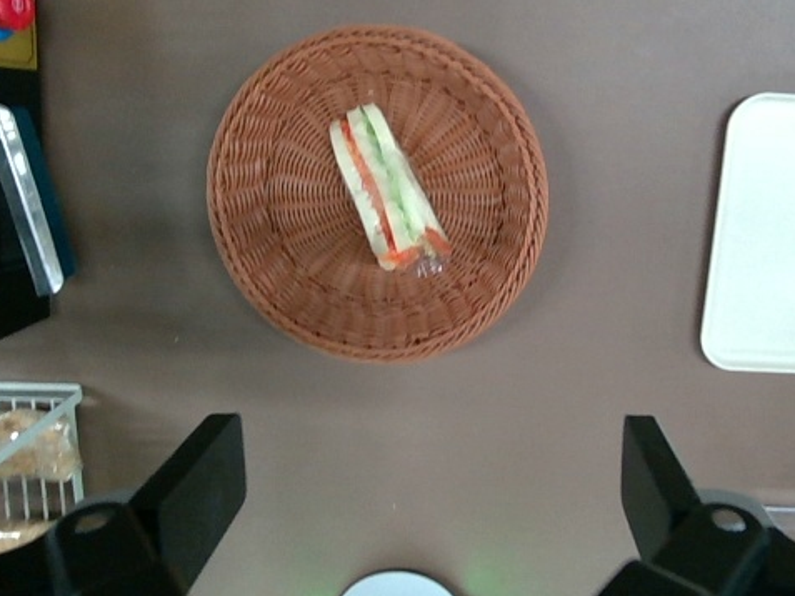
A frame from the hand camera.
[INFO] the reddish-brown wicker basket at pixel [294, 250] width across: 289mm
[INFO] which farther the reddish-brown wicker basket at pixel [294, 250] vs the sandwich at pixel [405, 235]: the reddish-brown wicker basket
